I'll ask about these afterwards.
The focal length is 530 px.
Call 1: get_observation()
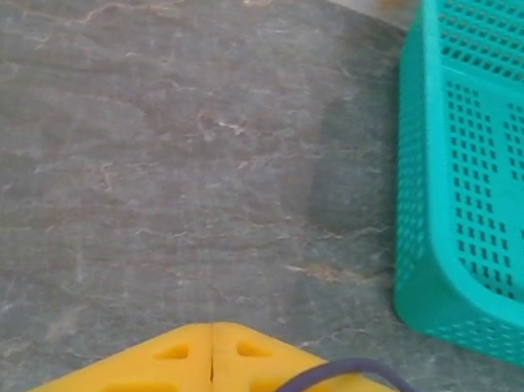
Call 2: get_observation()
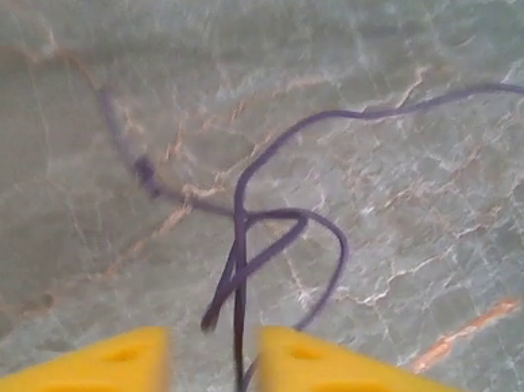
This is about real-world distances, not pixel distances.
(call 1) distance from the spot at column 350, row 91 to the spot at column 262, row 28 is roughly 3.9 inches
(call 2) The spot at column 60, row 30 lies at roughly 6.5 inches from the camera.
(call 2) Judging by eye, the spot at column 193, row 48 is 7.1 inches from the camera.
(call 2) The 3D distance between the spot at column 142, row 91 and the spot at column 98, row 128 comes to 0.8 inches.
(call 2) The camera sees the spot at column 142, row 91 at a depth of 6.8 inches.
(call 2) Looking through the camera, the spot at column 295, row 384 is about 2.9 inches away.
